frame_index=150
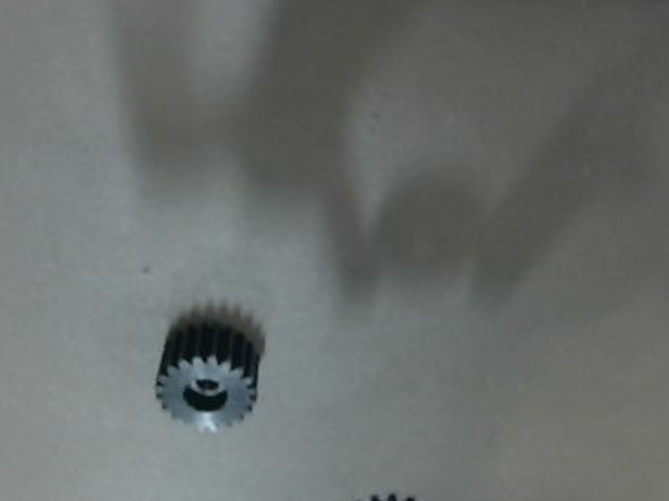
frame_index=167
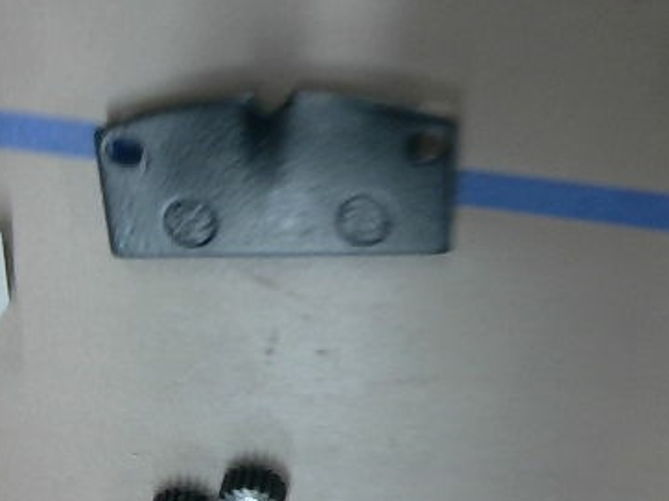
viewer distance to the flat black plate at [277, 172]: 193 mm.
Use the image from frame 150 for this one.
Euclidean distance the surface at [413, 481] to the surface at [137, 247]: 100 mm.
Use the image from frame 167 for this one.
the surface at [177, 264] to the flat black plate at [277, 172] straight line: 37 mm.
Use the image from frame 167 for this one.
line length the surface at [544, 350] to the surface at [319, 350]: 58 mm.
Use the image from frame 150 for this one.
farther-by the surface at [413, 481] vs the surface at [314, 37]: 74 mm.
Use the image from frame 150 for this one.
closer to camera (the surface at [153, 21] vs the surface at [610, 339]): The surface at [153, 21].
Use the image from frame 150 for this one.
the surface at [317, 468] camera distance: 224 mm.
